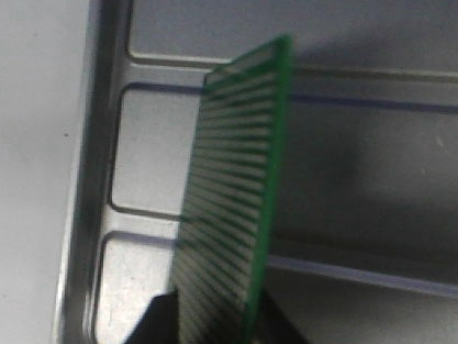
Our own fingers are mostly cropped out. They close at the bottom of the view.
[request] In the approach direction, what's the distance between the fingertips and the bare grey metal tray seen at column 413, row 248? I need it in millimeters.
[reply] 27 mm
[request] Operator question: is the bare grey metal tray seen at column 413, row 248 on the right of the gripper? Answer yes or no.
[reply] Yes
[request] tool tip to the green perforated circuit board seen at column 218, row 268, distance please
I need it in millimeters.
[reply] 14 mm
